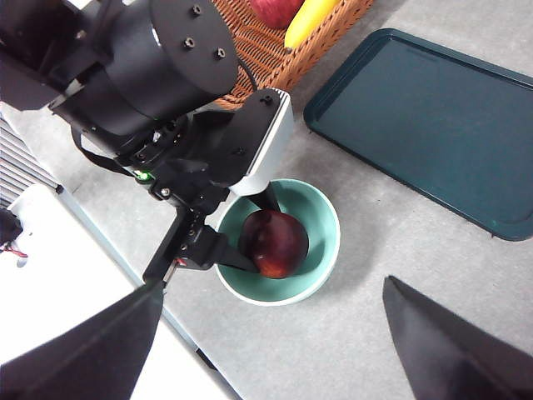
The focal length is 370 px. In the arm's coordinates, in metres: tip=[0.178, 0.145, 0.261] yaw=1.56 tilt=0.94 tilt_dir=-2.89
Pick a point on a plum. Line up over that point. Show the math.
Plum: at (272, 243)
Going straight down, the gripper lands at: (366, 368)
Offset right in the picture ≈ -0.060 m
Offset up in the picture ≈ 0.091 m
Picture right, in the arm's axes = (cos(yaw), sin(yaw)) = (cos(1.56), sin(1.56)) = (0.011, 1.000)
Picture up, in the arm's axes = (-sin(yaw), cos(yaw)) = (-1.000, 0.011)
Move = offset right * picture right + offset up * picture up = -0.060 * (0.011, 1.000) + 0.091 * (-1.000, 0.011) = (-0.092, -0.059) m
Goal = tip + move = (0.178, 0.145) + (-0.092, -0.059) = (0.086, 0.086) m
Length of the move = sqrt((-0.092)^2 + (-0.059)^2) = 0.109 m
Lined up before the move (within 0.02 m)? 0.109 >= 0.02, so no
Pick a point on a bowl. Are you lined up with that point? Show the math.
Bowl: at (326, 218)
Going straight down, the gripper lands at: (366, 368)
Offset right in the picture ≈ -0.017 m
Offset up in the picture ≈ 0.124 m
Picture right, in the arm's axes = (cos(yaw), sin(yaw)) = (cos(1.56), sin(1.56)) = (0.011, 1.000)
Picture up, in the arm's axes = (-sin(yaw), cos(yaw)) = (-1.000, 0.011)
Move = offset right * picture right + offset up * picture up = -0.017 * (0.011, 1.000) + 0.124 * (-1.000, 0.011) = (-0.124, -0.016) m
Goal = tip + move = (0.178, 0.145) + (-0.124, -0.016) = (0.054, 0.129) m
Length of the move = sqrt((-0.124)^2 + (-0.016)^2) = 0.125 m
Lined up (within 0.02 m)? 0.125 >= 0.02, so no
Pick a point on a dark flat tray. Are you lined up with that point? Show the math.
Dark flat tray: at (433, 125)
Going straight down, the gripper lands at: (366, 368)
Offset right in the picture ≈ 0.097 m
Offset up in the picture ≈ 0.229 m
Picture right, in the arm's axes = (cos(yaw), sin(yaw)) = (cos(1.56), sin(1.56)) = (0.011, 1.000)
Picture up, in the arm's axes = (-sin(yaw), cos(yaw)) = (-1.000, 0.011)
Move = offset right * picture right + offset up * picture up = 0.097 * (0.011, 1.000) + 0.229 * (-1.000, 0.011) = (-0.228, 0.100) m
Goal = tip + move = (0.178, 0.145) + (-0.228, 0.100) = (-0.050, 0.245) m
Length of the move = sqrt((-0.228)^2 + 0.100^2) = 0.249 m
Lined up (within 0.02 m)? 0.249 >= 0.02, so no
